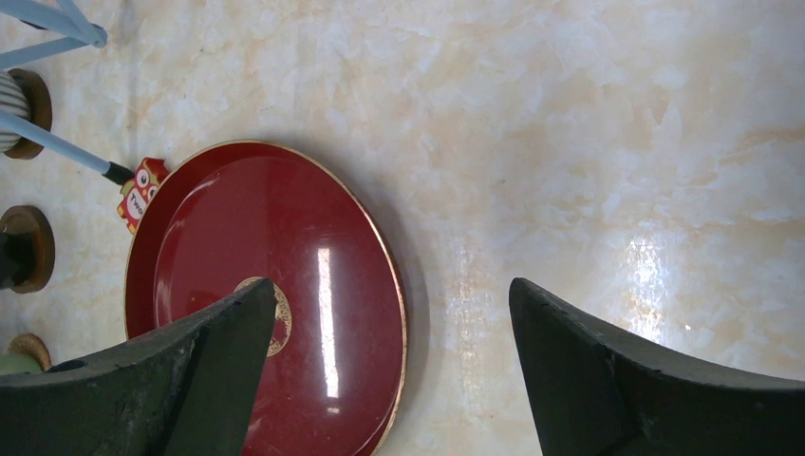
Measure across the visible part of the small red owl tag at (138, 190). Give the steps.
Real span ≈ 7.1 cm
Opposite edges: (123, 218), (157, 158)
Span in pixels = √((157 − 123)² + (218 − 158)²) = 69 px
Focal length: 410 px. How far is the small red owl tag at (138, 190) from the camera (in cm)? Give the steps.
Distance = focal length × real span / span in pixels = 410 × 7.1 / 69 = 42.2 cm
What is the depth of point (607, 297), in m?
0.255
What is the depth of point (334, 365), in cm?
33.2
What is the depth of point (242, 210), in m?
0.367
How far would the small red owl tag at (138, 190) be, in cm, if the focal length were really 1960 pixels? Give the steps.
Distance = focal length × real span / span in pixels = 1960 × 7.1 / 69 = 201.7 cm
